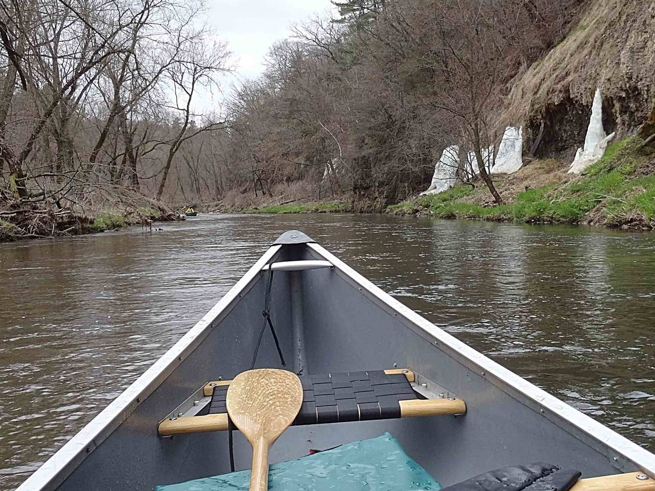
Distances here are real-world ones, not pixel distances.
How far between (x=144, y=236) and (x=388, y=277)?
8631 mm

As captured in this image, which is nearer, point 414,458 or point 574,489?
point 574,489

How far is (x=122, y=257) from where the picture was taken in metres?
9.22

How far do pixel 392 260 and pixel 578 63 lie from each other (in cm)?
1128

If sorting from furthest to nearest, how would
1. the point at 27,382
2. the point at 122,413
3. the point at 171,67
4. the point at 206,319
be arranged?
the point at 171,67, the point at 27,382, the point at 206,319, the point at 122,413

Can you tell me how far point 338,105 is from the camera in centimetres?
3243

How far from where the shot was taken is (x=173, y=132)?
2970 cm

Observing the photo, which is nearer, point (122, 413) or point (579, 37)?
point (122, 413)

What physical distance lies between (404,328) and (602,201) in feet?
30.0

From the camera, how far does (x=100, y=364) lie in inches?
142

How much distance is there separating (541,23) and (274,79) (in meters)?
24.6

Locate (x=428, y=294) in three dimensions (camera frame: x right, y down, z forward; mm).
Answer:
(833, 396, 5366)

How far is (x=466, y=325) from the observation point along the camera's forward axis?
409 centimetres

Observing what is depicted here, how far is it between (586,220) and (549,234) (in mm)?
1630

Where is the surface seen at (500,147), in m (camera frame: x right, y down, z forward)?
(5.30, -3.02, 19.69)

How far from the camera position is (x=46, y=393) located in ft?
10.4

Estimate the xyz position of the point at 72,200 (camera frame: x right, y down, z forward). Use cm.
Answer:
(-484, -90, 1352)

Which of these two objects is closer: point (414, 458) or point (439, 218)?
point (414, 458)

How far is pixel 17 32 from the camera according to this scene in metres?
13.6

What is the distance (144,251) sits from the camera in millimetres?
10309

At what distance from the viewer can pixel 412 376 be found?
8.33ft

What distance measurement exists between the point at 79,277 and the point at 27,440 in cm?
476

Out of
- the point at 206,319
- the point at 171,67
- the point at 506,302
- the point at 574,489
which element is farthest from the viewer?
the point at 171,67
